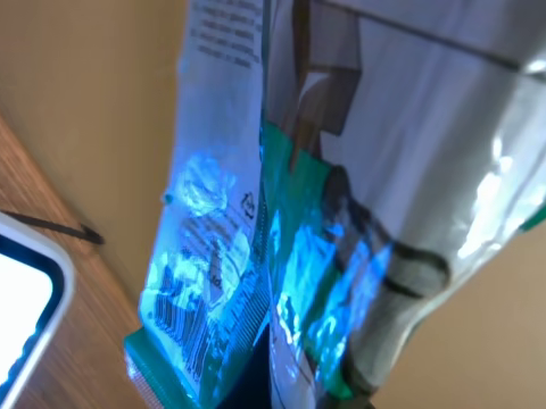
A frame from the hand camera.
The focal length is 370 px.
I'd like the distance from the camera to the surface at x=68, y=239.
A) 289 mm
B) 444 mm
A

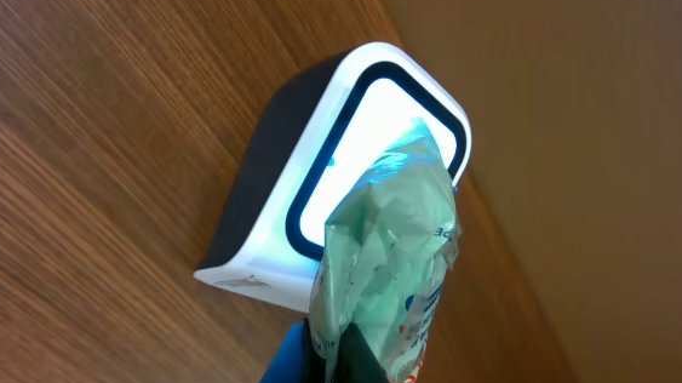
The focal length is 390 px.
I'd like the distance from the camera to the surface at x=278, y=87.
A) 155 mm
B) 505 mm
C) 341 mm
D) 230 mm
D

